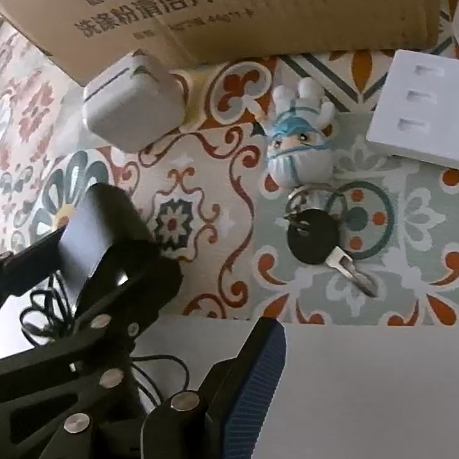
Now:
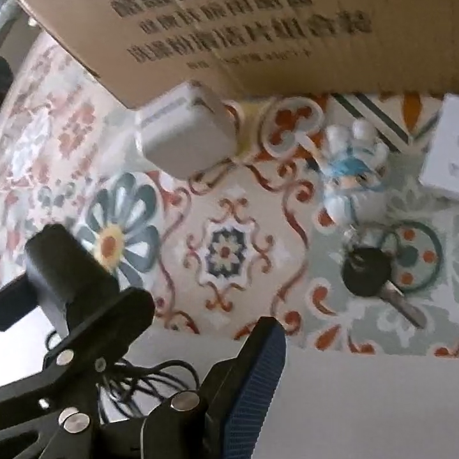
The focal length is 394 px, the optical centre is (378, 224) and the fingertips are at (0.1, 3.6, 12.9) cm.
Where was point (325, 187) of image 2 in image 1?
[268, 149]
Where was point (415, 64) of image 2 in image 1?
[362, 18]
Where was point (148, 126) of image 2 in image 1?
[93, 99]
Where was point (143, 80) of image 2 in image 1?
[92, 54]
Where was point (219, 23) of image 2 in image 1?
out of view
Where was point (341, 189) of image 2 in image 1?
[283, 149]
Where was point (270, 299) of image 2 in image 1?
[217, 270]
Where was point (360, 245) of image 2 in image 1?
[305, 208]
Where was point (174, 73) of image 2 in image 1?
[121, 44]
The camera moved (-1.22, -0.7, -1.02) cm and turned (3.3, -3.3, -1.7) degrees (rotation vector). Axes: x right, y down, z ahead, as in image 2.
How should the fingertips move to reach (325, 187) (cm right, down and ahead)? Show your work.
In image 1: (268, 149)
Lens distortion: too large to triangulate
Depth by eye ~ 18.8 cm
Right of the camera = (x - centre x) * depth / focal length = (325 - 378) * 18.8 / 394 = -2.5 cm
Down from the camera = (y - centre y) * depth / focal length = (187 - 224) * 18.8 / 394 = -1.8 cm
From the fingertips = (right, down, depth) - fingertips = (-2.5, -1.8, 18.8) - (0.1, 3.6, 12.9) = (-2.6, -5.4, 5.9) cm
If I closed now, would that point be between the fingertips? no
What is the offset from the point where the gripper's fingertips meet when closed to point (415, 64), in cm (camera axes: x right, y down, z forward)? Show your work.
In image 1: (362, 18)
Lens distortion: too large to triangulate
Depth by eye ~ 16.7 cm
Right of the camera ~ 1.7 cm
Down from the camera ~ -7.2 cm
From the fingertips = (right, down, depth) - fingertips = (1.7, -7.2, 16.7) - (0.1, 3.6, 12.9) = (1.6, -10.8, 3.8) cm
If I closed now, would that point be between the fingertips? no
